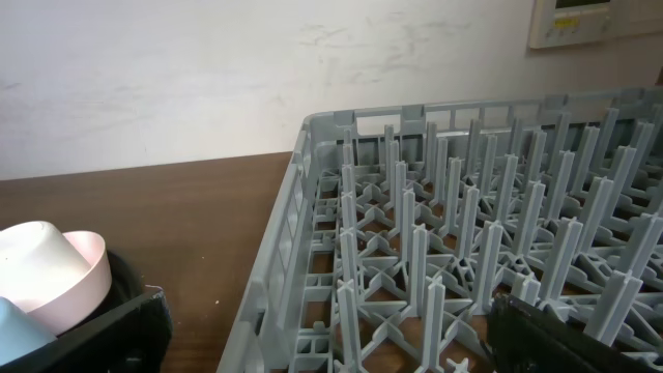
After a horizontal flip (left swapped with right), which half of the image would the part of the pinkish bowl at (67,309) be in, left or right? -> right
Splitting the photo down the middle, which half would be wrong to throw away if the light blue cup at (26,336) is needed, left or right? -> left
